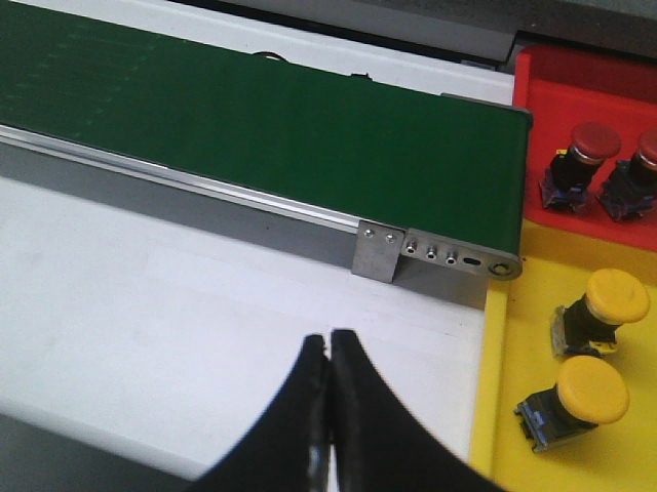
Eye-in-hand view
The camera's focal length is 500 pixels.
Prompt: To bring the yellow tray at (614, 456) over to the red button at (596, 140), does the robot need to move it down or up in the image?
Response: Up

Prompt: In this wrist-camera image, is the red tray at (569, 87) farther from the camera than the yellow tray at (614, 456) or closer to it?
Response: Farther

Prompt: Would the robot find the red button narrow enough for its fingers, which open to 2 cm?
Response: No

Prompt: Without touching the camera, which way should the red tray at (569, 87) be moved sideways so that it's centred horizontally in the frame?
Response: Left

Prompt: Should the yellow tray at (614, 456) go left or right if it is to be horizontally centred in this photo?
Response: Left

Prompt: To be placed on the red tray at (569, 87), does the yellow tray at (614, 456) have to go down or up in the frame?
Response: Up

